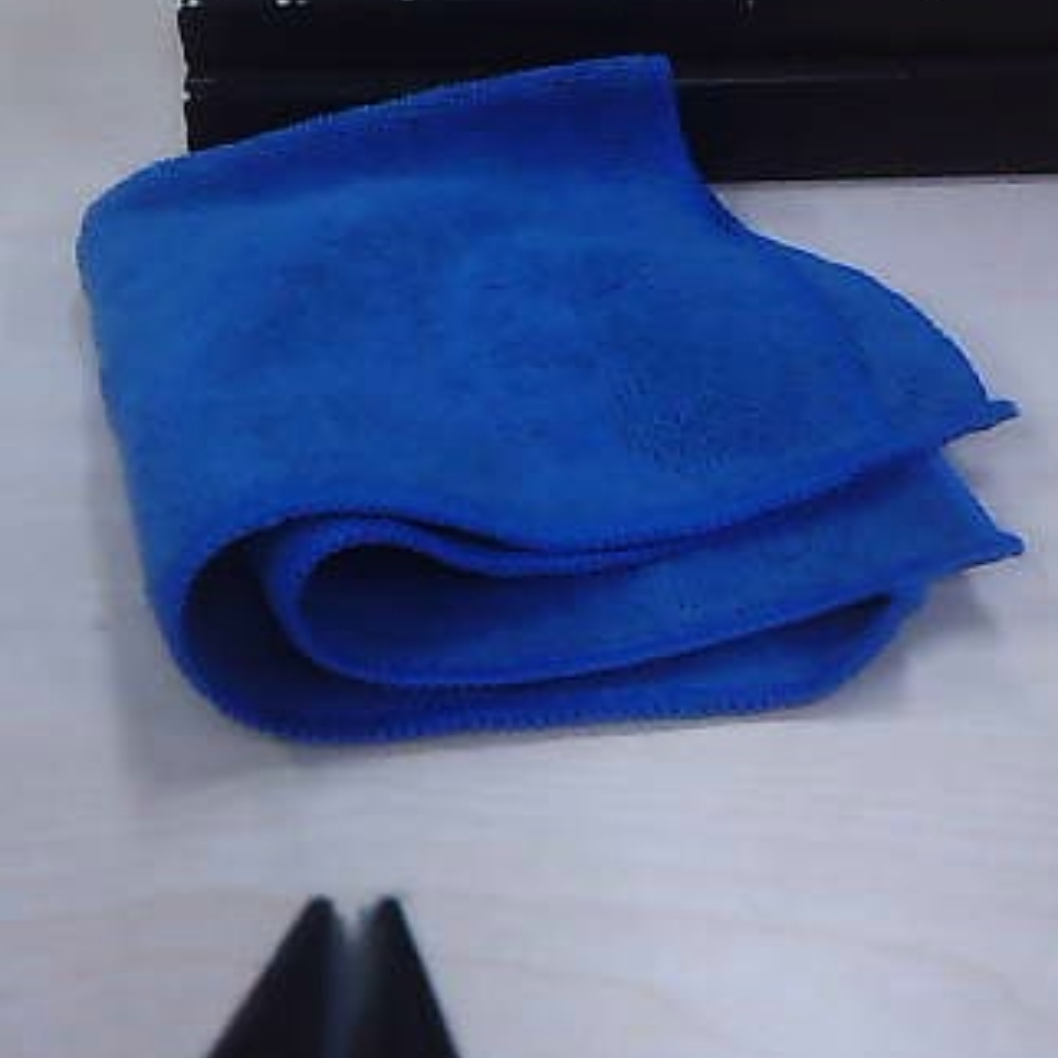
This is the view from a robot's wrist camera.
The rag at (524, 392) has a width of 163 millimetres.
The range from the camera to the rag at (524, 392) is 293 millimetres.
